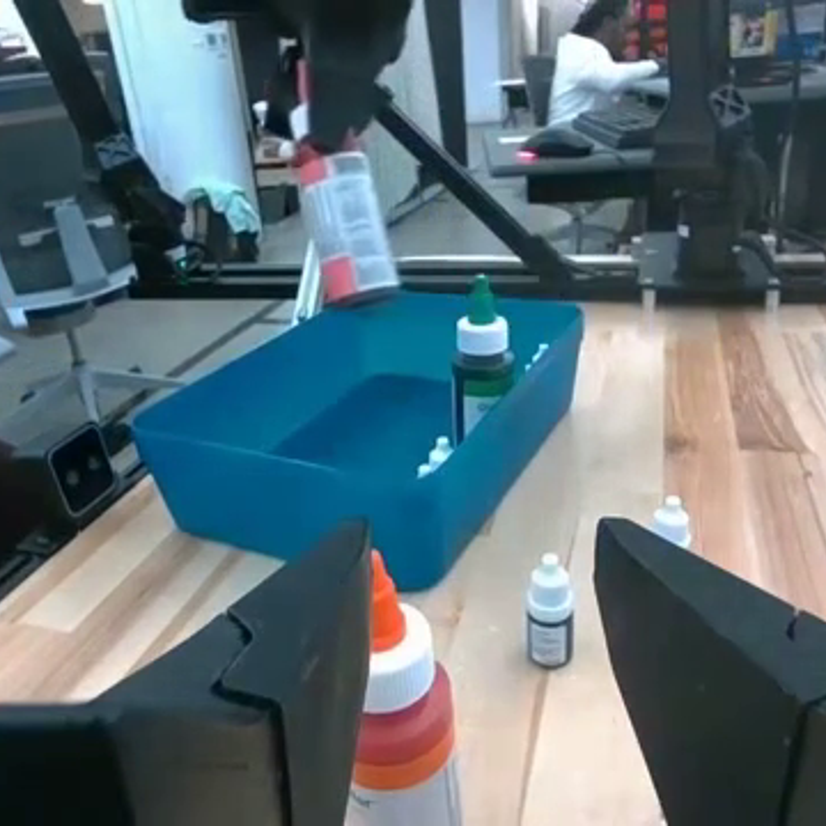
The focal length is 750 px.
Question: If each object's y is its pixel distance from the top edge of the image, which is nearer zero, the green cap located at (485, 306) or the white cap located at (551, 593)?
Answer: The green cap

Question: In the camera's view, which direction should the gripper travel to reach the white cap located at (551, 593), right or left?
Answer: Right

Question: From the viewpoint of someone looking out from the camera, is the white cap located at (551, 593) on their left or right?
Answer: Right

